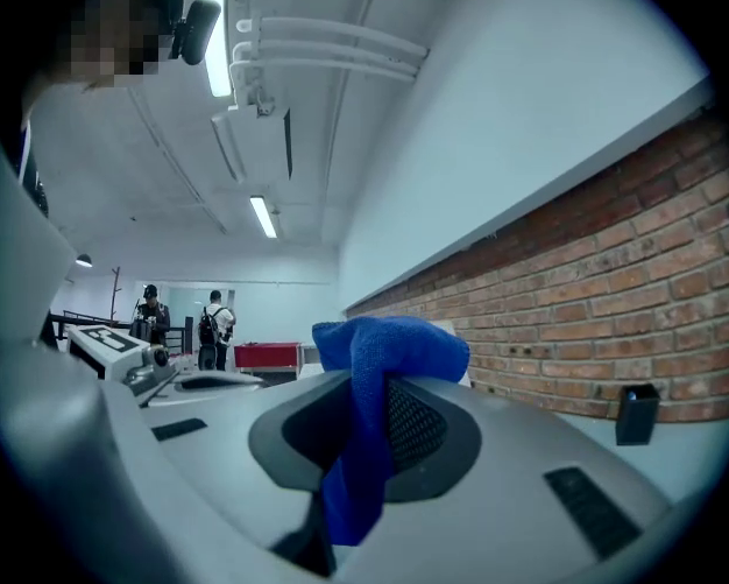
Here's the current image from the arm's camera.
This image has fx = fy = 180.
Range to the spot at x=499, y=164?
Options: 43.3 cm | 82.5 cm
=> 43.3 cm
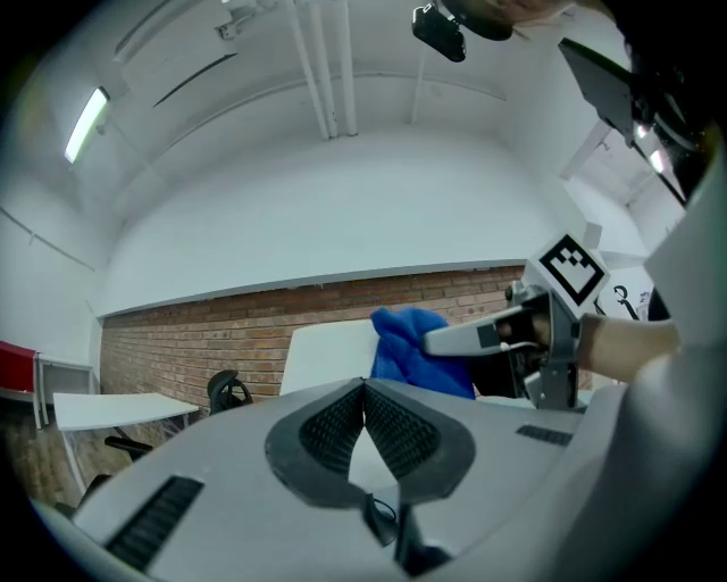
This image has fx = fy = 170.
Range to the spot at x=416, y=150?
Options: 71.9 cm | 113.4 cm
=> 113.4 cm
